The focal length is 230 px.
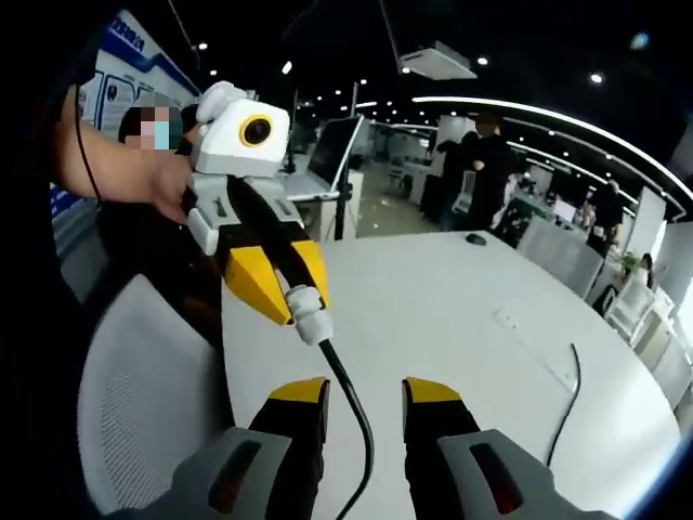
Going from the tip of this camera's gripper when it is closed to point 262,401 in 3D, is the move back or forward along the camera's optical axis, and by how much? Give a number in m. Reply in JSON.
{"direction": "forward", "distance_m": 0.134}

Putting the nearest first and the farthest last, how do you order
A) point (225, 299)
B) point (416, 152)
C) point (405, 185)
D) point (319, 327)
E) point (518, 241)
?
point (319, 327), point (225, 299), point (518, 241), point (405, 185), point (416, 152)

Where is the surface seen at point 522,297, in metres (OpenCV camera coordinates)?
(0.520, 0.086, 0.582)

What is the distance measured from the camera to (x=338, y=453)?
21.6 centimetres

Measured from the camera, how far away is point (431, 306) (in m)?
0.498

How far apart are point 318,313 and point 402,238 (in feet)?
2.371

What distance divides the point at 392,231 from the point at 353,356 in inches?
102.49

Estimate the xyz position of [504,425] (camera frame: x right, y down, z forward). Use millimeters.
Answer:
(236, 250, 248)

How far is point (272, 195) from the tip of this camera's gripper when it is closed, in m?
0.155

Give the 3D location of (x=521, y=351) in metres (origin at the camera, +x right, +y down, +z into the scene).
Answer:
(0.364, 0.181, 0.389)

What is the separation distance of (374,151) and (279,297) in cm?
561.9

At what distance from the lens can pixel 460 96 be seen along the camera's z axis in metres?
3.447

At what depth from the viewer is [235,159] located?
149mm

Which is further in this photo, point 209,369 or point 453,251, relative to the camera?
point 453,251

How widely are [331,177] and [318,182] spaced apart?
0.100 m

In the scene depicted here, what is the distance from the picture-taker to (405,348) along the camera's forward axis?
38.6 centimetres

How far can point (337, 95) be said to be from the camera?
3938 mm

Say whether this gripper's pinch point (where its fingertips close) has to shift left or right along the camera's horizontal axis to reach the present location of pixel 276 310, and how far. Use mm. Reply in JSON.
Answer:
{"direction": "left", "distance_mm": 48}

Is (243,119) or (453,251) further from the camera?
(453,251)

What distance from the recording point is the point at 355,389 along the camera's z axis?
305 mm

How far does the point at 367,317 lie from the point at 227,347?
0.873 feet

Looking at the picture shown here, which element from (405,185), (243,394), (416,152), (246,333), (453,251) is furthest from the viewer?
(416,152)

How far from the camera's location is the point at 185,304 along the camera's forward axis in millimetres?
566

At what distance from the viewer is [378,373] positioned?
33.4cm

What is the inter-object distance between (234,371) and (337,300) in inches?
9.90

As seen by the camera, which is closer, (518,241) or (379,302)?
(379,302)

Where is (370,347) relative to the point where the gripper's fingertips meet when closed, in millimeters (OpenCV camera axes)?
(20, 71, 253)
